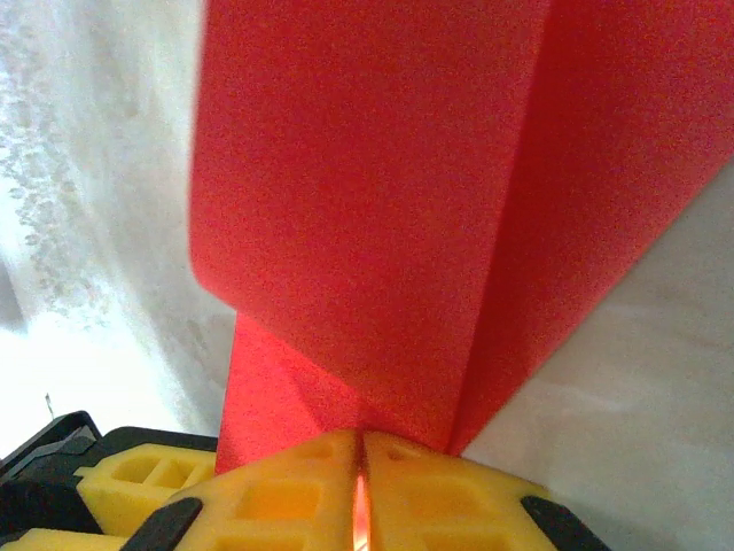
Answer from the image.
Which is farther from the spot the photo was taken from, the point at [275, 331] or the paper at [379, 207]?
The point at [275, 331]
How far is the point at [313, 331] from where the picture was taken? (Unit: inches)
3.3in
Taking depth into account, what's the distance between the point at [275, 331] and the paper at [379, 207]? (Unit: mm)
39mm
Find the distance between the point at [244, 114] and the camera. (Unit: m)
0.086m
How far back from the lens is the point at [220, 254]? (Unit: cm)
10.5cm
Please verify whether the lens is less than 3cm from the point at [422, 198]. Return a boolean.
False
